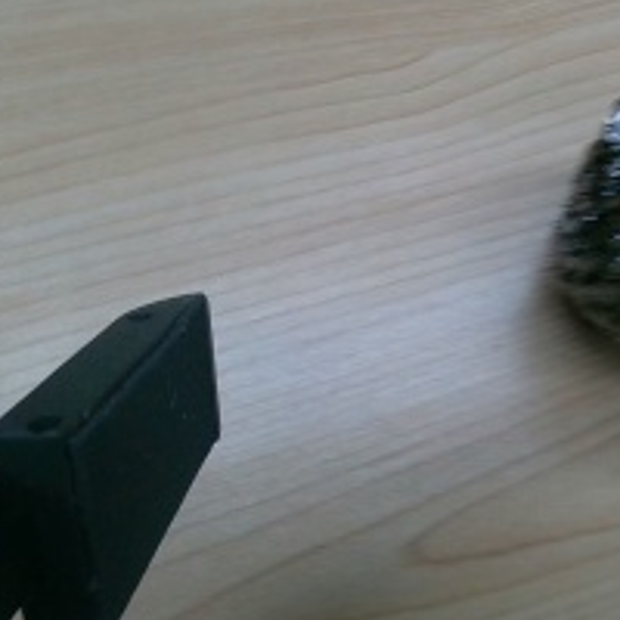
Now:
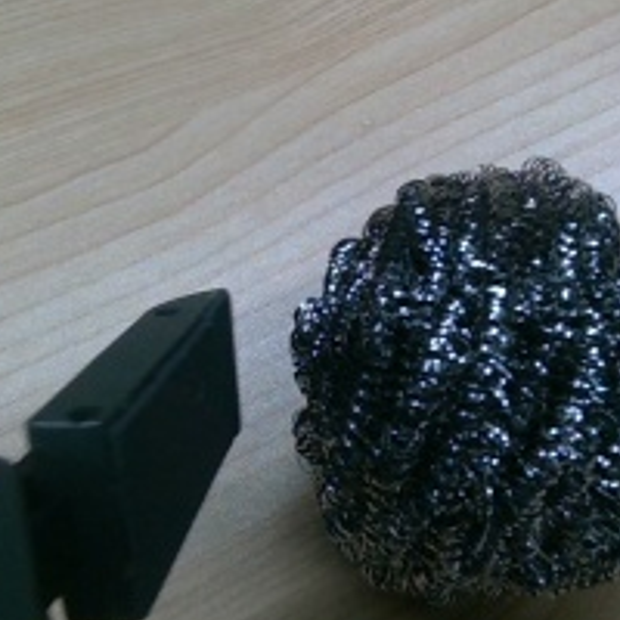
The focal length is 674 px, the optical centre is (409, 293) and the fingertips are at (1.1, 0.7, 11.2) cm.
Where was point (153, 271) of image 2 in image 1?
[403, 148]
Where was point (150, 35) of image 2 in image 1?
out of view
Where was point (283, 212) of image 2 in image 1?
[504, 125]
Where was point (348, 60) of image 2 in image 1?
[552, 35]
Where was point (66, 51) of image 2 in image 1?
out of view
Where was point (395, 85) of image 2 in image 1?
[588, 56]
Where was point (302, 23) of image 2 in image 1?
[515, 5]
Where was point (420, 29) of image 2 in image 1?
[604, 24]
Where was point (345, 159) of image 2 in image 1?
[550, 99]
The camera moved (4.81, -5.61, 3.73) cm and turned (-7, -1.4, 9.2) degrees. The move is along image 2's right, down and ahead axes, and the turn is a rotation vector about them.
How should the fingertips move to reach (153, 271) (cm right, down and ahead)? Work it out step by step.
Match in image 1: (403, 148)
Lens distortion: small
With the camera's turn undone = (403, 148) rotated by (7, 1.4, -9.2) degrees = (389, 61)
Shift in x = 389 - 153 = 236 px
Pixels from centre = 389 - 409 = -20 px
Depth = (focal length * move right - pixels from centre * move ahead) / shift = (674 * 4.81 - (-20) * 3.73) / 236 = (3241.94 - (-74.6)) / 236 = 3316.54 / 236 = 14.1 cm
Right of the camera = (x - centre x) * depth / focal length = (153 - 409) * 14.1 / 674 = -5.4 cm
Down from the camera = (y - centre y) * depth / focal length = (271 - 293) * 14.1 / 674 = -0.5 cm
Offset = (right, down, depth) - fingertips = (-5.4, -0.5, 14.1) - (1.1, 0.7, 11.2) = (-6.5, -1.2, 2.9) cm
Between the fingers? no
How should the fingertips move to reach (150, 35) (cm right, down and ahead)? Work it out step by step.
Match in image 1: out of view, so can't triangulate
Depth: about 16.3 cm
Right of the camera = (x - centre x) * depth / focal length = (150 - 409) * 16.3 / 674 = -6.3 cm
Down from the camera = (y - centre y) * depth / focal length = (35 - 293) * 16.3 / 674 = -6.2 cm
Offset = (right, down, depth) - fingertips = (-6.3, -6.2, 16.3) - (1.1, 0.7, 11.2) = (-7.4, -6.9, 5.1) cm
Between the fingers? no
